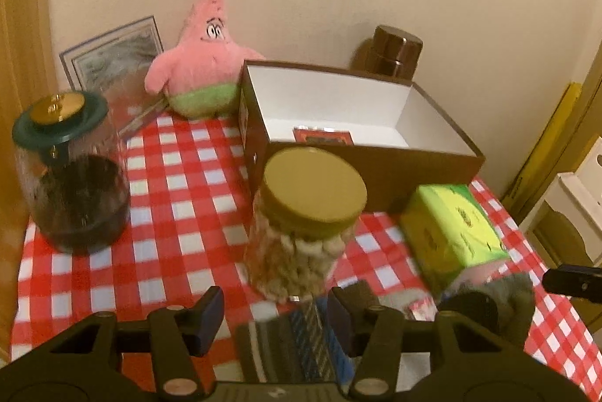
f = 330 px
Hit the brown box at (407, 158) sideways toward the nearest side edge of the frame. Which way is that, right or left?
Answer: Right.
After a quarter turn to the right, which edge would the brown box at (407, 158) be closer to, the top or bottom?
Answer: Bottom.
